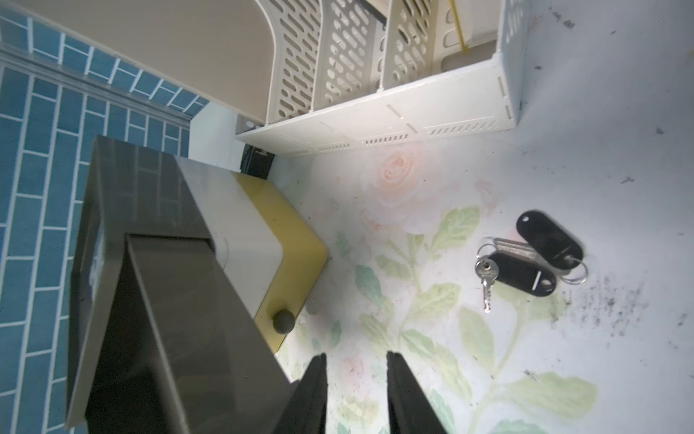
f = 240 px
Hey, is the grey knob at column 283, row 320 within 50 cm of your fingertips right now?
1: No
2: Yes
2
